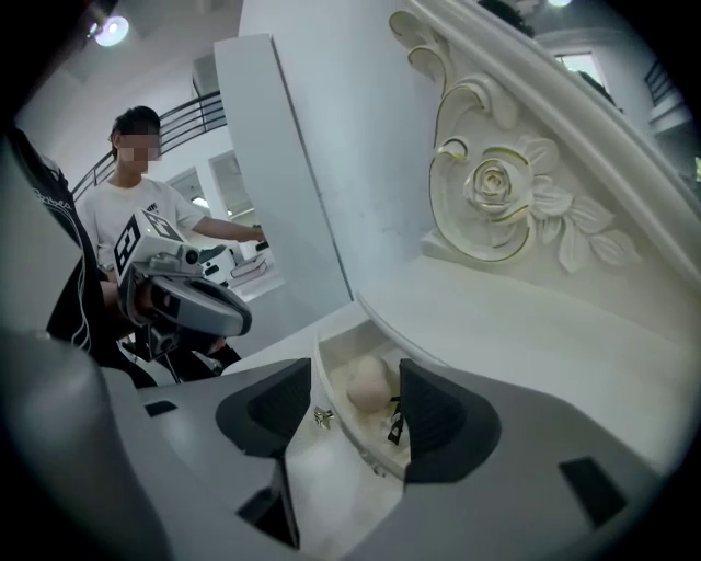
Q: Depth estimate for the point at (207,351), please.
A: 14.8 centimetres
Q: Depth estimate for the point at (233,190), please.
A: 264.8 centimetres
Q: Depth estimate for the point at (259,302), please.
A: 61.4 centimetres
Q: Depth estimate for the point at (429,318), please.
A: 13.5 centimetres
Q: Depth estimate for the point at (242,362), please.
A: 28.1 centimetres
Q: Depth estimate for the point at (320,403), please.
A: 17.8 centimetres
